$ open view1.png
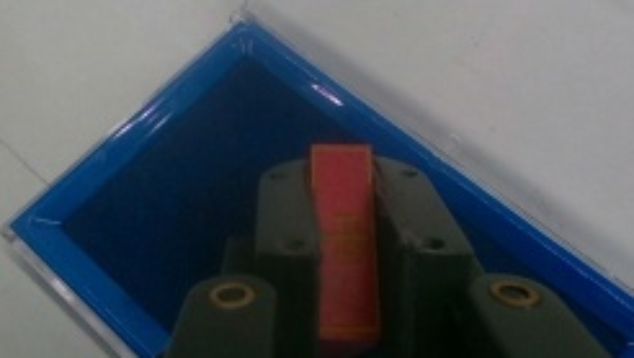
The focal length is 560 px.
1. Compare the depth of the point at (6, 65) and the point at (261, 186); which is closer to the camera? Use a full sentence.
The point at (6, 65) and the point at (261, 186) differ in depth, and the closer of them is the point at (261, 186).
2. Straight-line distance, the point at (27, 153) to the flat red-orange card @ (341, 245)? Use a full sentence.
The 3D distance between the point at (27, 153) and the flat red-orange card @ (341, 245) comes to 10.5 cm.
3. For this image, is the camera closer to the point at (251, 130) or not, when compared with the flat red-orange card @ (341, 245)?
nope
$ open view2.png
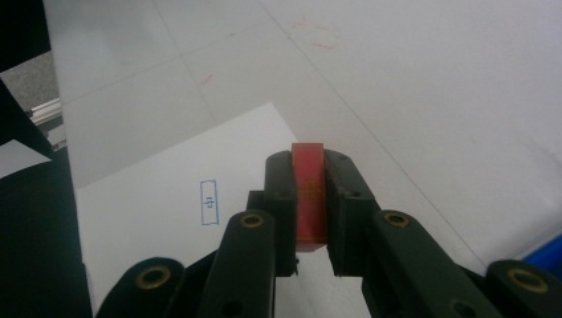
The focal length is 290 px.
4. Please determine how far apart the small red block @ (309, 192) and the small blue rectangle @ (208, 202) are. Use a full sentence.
The small red block @ (309, 192) and the small blue rectangle @ (208, 202) are 10.6 cm apart.
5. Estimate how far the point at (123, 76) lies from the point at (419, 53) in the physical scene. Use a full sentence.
The point at (123, 76) lies at a distance from the point at (419, 53) of about 24.9 cm.
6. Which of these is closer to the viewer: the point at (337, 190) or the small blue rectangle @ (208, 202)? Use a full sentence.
Comparing the point at (337, 190) and the small blue rectangle @ (208, 202), the smaller distance from the camera belongs to the point at (337, 190).
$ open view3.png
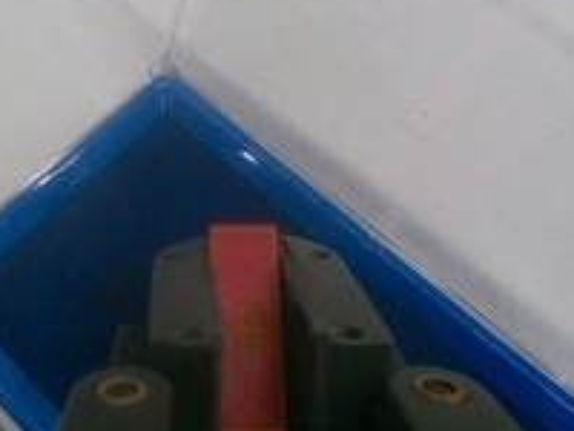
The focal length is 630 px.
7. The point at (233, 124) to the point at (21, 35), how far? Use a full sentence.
The segment joining the point at (233, 124) and the point at (21, 35) has a length of 7.5 cm.
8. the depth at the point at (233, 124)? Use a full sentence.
The distance between the lens and the point at (233, 124) is 15.1 cm.
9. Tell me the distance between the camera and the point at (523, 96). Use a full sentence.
In camera coordinates, the point at (523, 96) has a depth of 18.9 cm.
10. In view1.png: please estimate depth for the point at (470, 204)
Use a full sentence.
The point at (470, 204) lies at roughly 13.8 cm from the camera.
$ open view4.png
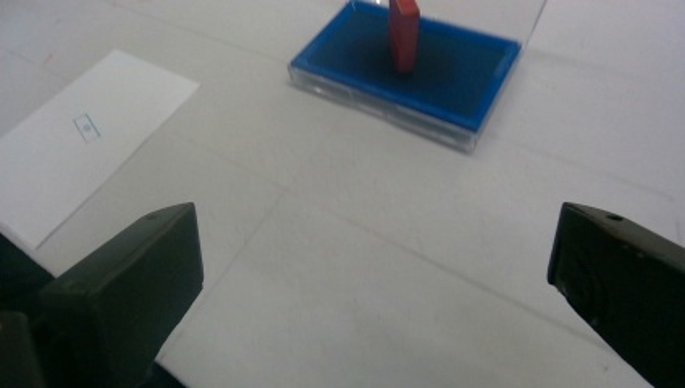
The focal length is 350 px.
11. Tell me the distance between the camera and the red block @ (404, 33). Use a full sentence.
Along the camera's viewing axis, the red block @ (404, 33) is 20.3 cm out.
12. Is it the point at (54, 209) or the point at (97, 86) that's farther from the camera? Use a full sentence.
Between the point at (54, 209) and the point at (97, 86), the one lying at greater depth is the point at (97, 86).
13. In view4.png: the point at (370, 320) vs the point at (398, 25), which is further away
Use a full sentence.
In terms of distance to the camera, between the point at (370, 320) and the point at (398, 25) the larger belongs to the point at (398, 25).
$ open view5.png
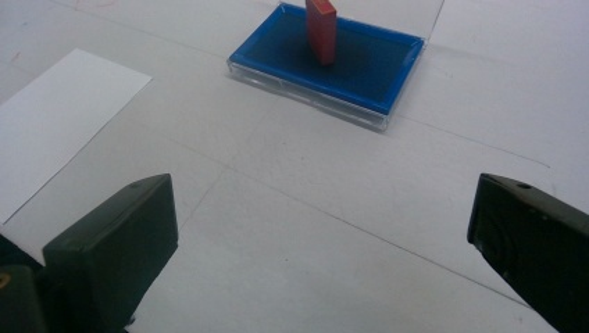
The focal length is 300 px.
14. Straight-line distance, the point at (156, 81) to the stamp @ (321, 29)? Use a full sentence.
The distance separating the point at (156, 81) and the stamp @ (321, 29) is roughly 14.9 cm.
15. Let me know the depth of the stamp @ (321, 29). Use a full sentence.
Judging by eye, the stamp @ (321, 29) is 20.4 cm from the camera.
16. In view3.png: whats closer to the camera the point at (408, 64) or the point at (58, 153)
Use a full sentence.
Between the point at (58, 153) and the point at (408, 64), the nearer to the camera turns out to be the point at (58, 153).
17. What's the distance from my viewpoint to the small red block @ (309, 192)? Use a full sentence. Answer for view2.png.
Relative to the camera, the small red block @ (309, 192) sits at a depth of 9.4 cm.
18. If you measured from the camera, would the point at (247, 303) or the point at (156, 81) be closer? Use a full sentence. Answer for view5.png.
Of the point at (247, 303) and the point at (156, 81), the camera is closer to the point at (247, 303).
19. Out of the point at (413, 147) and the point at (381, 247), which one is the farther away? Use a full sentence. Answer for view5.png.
Depth comparison of the point at (413, 147) and the point at (381, 247): the farther is the point at (413, 147).
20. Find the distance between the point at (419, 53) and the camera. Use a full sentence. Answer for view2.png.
The point at (419, 53) lies at roughly 23.4 cm from the camera.
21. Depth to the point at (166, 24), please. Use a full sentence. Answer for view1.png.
The point at (166, 24) appears at a camera distance of 17.4 cm.
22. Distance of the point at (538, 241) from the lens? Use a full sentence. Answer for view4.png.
The image puts the point at (538, 241) at a depth of 18.0 cm.
